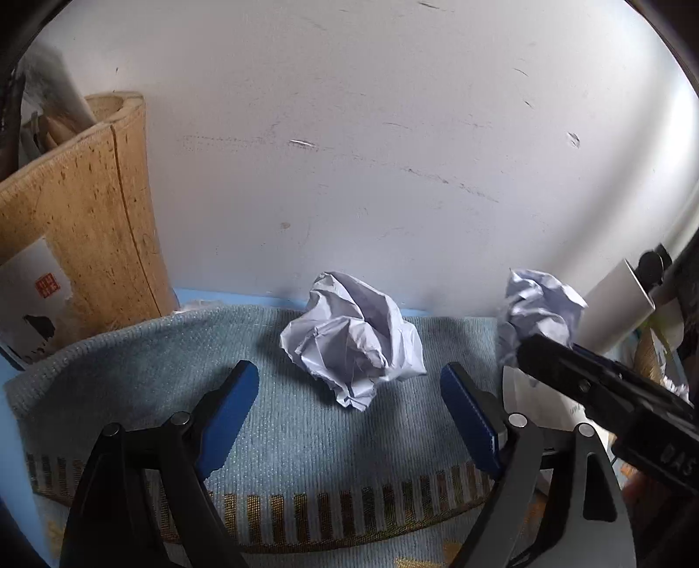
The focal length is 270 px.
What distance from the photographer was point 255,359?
13.1 cm

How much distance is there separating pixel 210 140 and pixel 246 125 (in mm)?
16

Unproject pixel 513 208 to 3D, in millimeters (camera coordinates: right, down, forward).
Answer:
(104, -52, 138)

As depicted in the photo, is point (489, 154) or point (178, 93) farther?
point (489, 154)

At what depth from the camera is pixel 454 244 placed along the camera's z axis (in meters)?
0.155

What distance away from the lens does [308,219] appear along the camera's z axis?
0.126 metres

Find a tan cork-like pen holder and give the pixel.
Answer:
(96, 210)

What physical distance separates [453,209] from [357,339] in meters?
0.091

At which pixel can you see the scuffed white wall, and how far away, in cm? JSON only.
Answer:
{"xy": [371, 153], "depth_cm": 10.5}

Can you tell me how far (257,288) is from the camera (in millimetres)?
154

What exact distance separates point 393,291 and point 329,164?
9.7 cm

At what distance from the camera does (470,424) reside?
0.255ft

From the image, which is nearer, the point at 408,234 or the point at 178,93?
the point at 178,93

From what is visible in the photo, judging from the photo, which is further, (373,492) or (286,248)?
(286,248)

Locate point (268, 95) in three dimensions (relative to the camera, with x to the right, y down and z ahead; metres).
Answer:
(-0.030, -0.074, 0.079)

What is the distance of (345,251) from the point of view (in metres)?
0.145

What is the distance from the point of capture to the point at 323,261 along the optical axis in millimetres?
148

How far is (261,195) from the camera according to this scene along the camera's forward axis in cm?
11.2

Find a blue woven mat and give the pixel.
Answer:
(175,358)

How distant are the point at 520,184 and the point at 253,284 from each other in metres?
0.170
